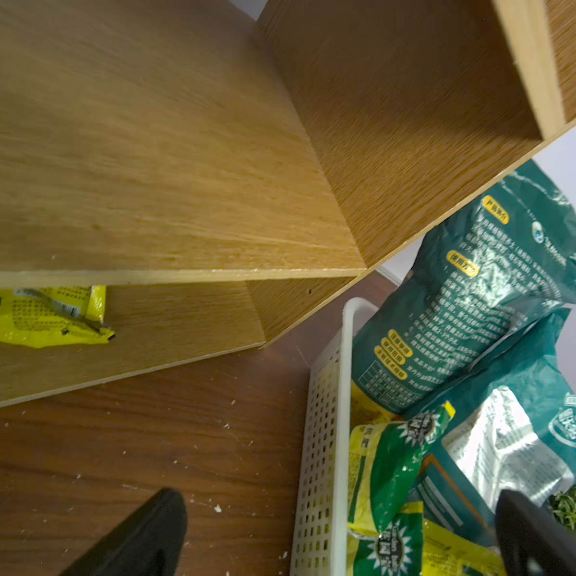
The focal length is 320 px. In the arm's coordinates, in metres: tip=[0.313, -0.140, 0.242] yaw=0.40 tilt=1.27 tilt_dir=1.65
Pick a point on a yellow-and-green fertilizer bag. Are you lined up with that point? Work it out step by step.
Yellow-and-green fertilizer bag: at (29, 317)
Going straight down, the gripper lands at: (237, 507)
Offset right in the image ≈ -0.096 m
Offset up in the image ≈ 0.104 m
Image right, in the arm's axes = (cos(yaw), sin(yaw)) = (cos(0.40), sin(0.40)) = (0.921, 0.389)
Image up, in the arm's axes = (-sin(yaw), cos(yaw)) = (-0.389, 0.921)
Move = offset right × image right + offset up × image up = -0.096 × (0.921, 0.389) + 0.104 × (-0.389, 0.921) = (-0.129, 0.058) m
Target = tip + move = (0.313, -0.140) + (-0.129, 0.058) = (0.184, -0.082) m
Distance to move = √((-0.129)² + 0.058²) = 0.141 m
Lined up (within 0.02 m)? 0.141 ≥ 0.02, so no
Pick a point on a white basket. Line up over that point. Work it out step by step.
White basket: at (320, 531)
Going straight down, the gripper lands at: (237, 507)
Offset right in the image ≈ 0.143 m
Offset up in the image ≈ 0.008 m (measured in the arm's xy plane; from this camera angle, the point appears below the landing spot)
Image right, in the arm's axes = (cos(yaw), sin(yaw)) = (cos(0.40), sin(0.40)) = (0.921, 0.389)
Image up, in the arm's axes = (-sin(yaw), cos(yaw)) = (-0.389, 0.921)
Move = offset right × image right + offset up × image up = 0.143 × (0.921, 0.389) + 0.008 × (-0.389, 0.921) = (0.129, 0.063) m
Target = tip + move = (0.313, -0.140) + (0.129, 0.063) = (0.442, -0.077) m
Distance to move = √(0.129² + 0.063²) = 0.144 m
Lined up before the move (within 0.02 m)? 0.144 ≥ 0.02, so no
